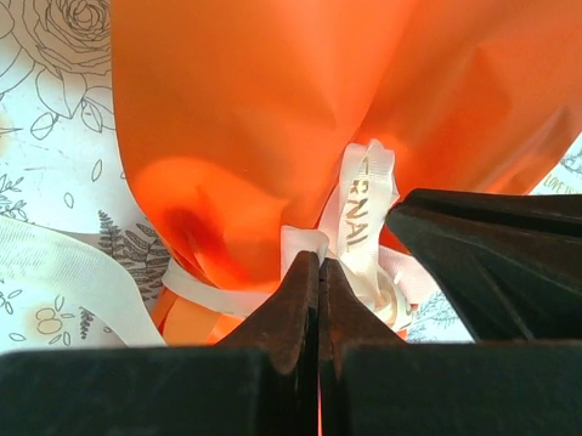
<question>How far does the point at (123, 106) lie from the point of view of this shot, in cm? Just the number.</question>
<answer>15.5</answer>
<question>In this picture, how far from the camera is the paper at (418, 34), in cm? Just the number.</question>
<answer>18.9</answer>
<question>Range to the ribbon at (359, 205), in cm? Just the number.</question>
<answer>16.5</answer>
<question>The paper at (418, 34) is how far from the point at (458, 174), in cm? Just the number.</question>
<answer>6.5</answer>
